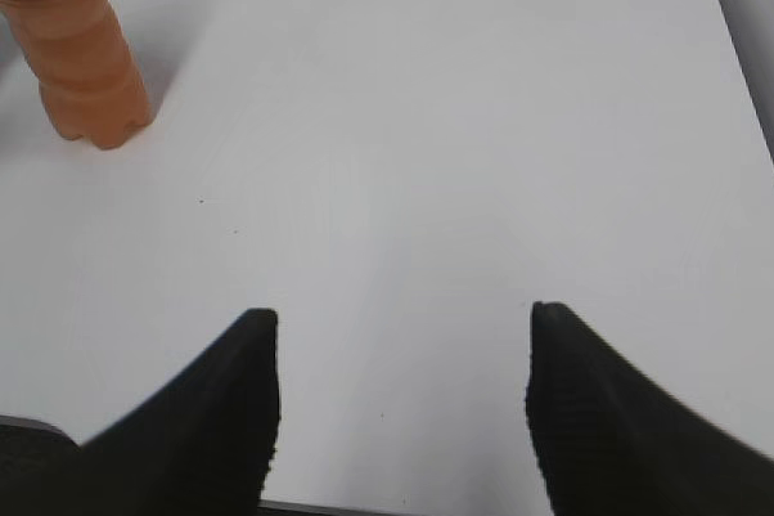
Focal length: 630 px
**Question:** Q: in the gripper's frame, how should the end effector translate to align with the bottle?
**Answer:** left 18.1 cm, up 3.9 cm

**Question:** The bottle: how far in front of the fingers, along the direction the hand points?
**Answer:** 25.8 cm

